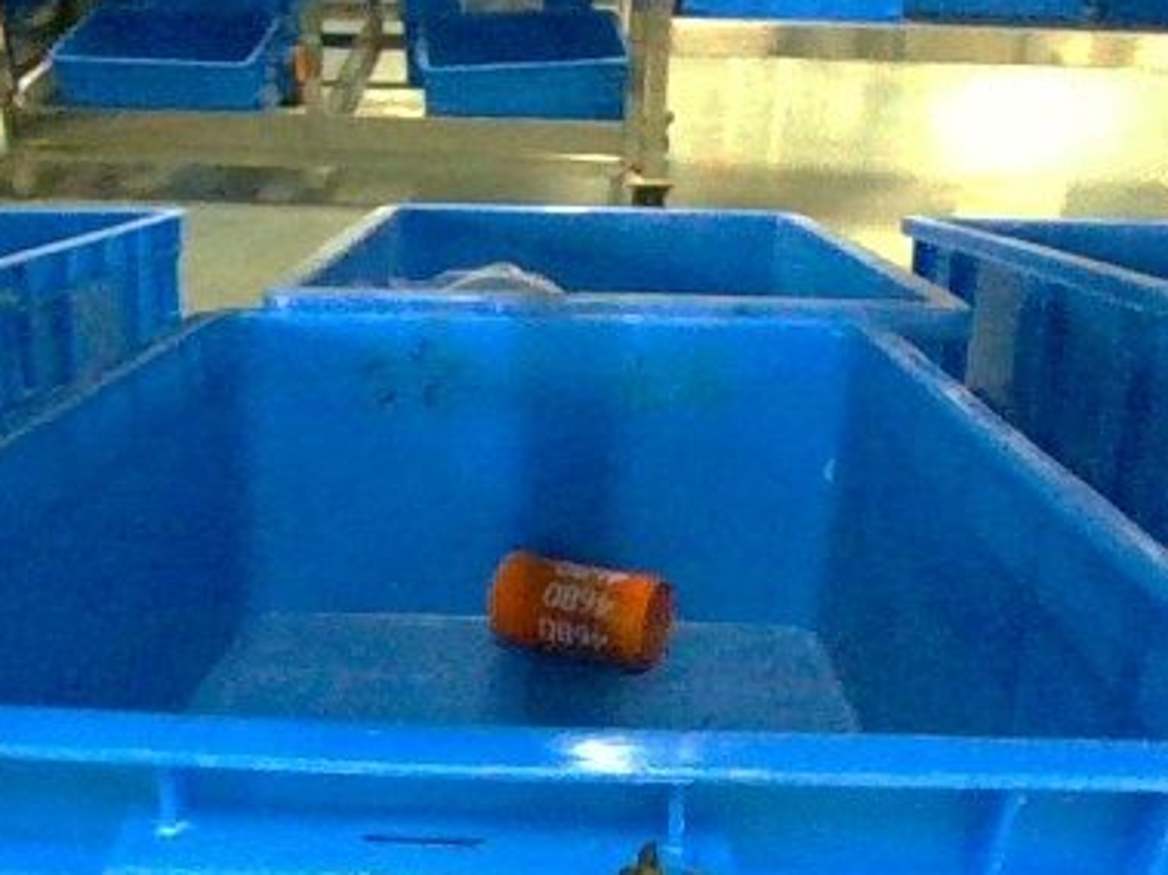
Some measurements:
Tell me how far into the scene the orange cap sits, measured from the camera. Answer in a sentence.
Answer:
The image puts the orange cap at a depth of 0.570 m.
Need to know how long the orange cap is before moving on. Answer in a sentence.
Answer:
The true length of the orange cap, not its pixel size, is 0.087 m.
What gripper opening do I need for the orange cap? Answer in a sentence.
Answer:
The real width of the orange cap is roughly 0.040 m.
